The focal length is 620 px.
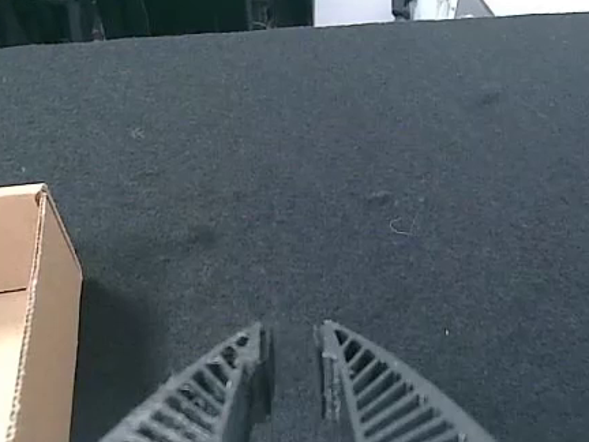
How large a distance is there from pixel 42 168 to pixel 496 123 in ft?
0.75

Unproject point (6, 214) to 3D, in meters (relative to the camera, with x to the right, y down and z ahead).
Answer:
(-0.108, -0.002, 0.238)

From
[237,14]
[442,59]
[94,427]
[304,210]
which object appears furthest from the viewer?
[237,14]

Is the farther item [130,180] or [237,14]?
[237,14]

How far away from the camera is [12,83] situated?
0.36m

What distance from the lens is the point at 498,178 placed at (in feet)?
0.95

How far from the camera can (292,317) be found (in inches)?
9.49

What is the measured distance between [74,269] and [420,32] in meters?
0.25

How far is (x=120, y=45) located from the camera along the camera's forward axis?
1.259ft

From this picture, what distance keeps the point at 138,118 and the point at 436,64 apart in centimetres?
17.0

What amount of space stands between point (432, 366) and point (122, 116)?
0.690ft

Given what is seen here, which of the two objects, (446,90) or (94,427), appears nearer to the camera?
(94,427)

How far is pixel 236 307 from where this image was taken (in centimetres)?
24.6

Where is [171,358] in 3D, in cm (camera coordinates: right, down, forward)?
(-4.6, 5.1, 23.2)

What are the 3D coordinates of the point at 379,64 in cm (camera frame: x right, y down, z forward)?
(4.9, -9.0, 36.0)

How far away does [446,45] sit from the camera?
37.1 centimetres

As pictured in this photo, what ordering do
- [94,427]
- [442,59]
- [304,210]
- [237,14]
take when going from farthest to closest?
[237,14]
[442,59]
[304,210]
[94,427]

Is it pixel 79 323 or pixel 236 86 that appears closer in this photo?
pixel 79 323

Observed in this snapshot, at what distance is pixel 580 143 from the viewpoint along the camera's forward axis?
1.004 ft

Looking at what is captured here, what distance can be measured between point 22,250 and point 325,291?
121mm

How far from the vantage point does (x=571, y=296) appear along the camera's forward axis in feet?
0.79

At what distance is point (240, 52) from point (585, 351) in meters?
0.25

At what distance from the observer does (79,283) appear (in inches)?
10.06
